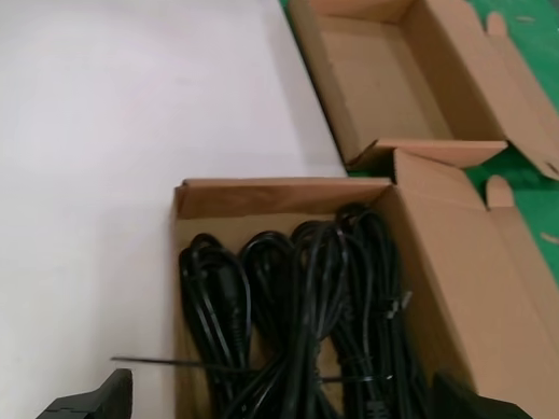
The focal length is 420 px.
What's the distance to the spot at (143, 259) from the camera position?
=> 30.2 centimetres
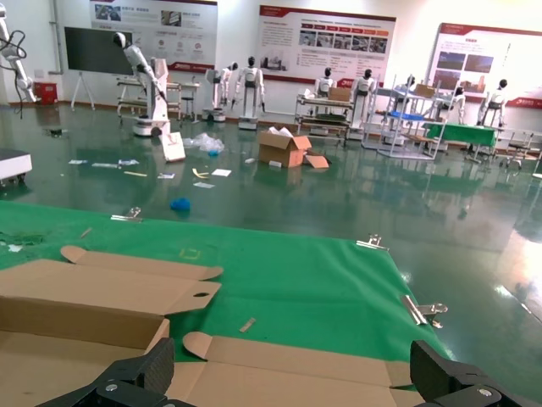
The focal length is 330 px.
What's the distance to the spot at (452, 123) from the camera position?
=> 574.6 centimetres
